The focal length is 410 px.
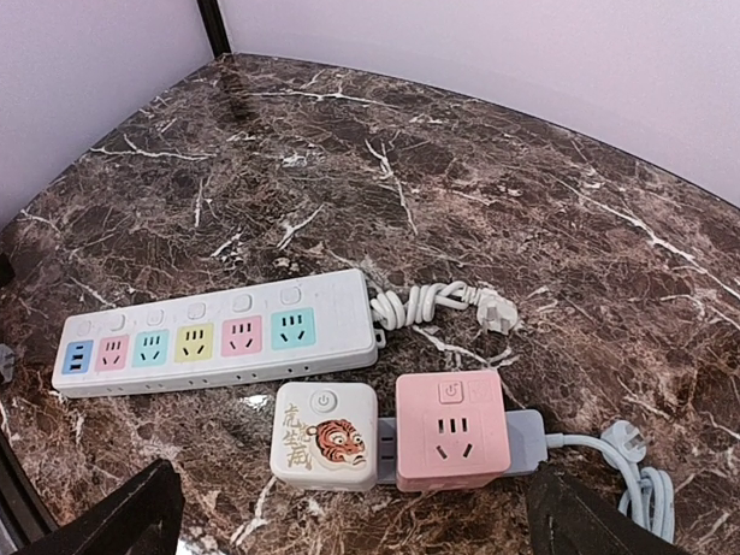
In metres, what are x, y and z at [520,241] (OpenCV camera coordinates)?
(0.148, -0.035, 0.387)

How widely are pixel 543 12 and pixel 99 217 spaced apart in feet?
2.087

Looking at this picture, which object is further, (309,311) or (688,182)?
(688,182)

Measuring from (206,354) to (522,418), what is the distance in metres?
0.240

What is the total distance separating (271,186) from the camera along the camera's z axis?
0.460m

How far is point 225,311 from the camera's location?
0.325 m

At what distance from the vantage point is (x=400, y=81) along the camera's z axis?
590 mm

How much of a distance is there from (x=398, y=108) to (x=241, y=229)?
0.915 ft

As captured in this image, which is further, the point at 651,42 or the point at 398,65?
the point at 398,65

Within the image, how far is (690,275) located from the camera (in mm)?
348

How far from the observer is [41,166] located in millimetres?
543

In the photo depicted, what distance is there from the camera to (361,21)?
57.5cm

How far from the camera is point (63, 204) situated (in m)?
0.494

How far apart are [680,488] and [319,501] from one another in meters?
0.284

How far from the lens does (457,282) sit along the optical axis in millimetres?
341

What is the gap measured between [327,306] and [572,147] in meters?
0.382

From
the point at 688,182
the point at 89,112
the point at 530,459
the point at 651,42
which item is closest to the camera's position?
the point at 530,459

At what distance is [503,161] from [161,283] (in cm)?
40.4

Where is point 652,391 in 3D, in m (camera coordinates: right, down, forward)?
(0.240, 0.095, 0.284)

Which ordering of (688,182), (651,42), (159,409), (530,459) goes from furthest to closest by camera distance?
(688,182) → (651,42) → (159,409) → (530,459)

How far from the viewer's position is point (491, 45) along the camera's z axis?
49.9 cm

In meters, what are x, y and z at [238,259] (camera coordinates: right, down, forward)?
(-0.131, -0.018, 0.398)

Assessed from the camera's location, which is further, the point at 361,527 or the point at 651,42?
the point at 651,42
